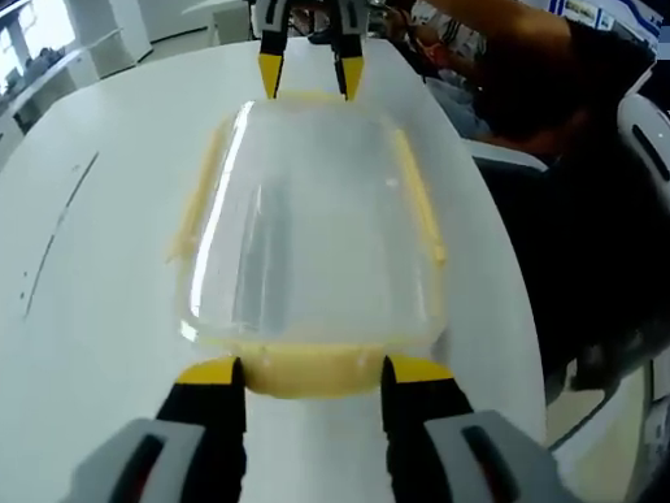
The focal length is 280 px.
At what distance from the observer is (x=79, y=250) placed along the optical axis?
0.720ft

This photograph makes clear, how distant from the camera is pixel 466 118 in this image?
68.2cm

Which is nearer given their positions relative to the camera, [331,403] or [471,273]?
[331,403]

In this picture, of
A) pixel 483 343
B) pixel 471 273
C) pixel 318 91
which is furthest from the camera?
pixel 318 91

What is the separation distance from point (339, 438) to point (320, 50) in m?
0.668

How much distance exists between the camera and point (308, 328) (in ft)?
0.605

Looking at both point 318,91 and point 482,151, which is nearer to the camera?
point 318,91

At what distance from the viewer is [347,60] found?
0.200 meters

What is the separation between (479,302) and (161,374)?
278 millimetres

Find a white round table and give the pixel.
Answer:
[69, 311]

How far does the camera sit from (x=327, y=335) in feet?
0.601

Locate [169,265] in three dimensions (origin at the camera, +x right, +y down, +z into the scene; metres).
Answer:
(-0.154, 0.016, 0.223)

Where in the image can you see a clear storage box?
(309, 233)

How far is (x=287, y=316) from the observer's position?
7.36 inches

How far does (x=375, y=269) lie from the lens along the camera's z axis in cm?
22.5

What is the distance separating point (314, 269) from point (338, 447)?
0.453 feet

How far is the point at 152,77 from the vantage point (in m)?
0.451

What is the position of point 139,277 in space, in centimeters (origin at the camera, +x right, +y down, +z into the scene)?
(-18.6, 2.9, 21.3)

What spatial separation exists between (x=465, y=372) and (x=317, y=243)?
164 millimetres
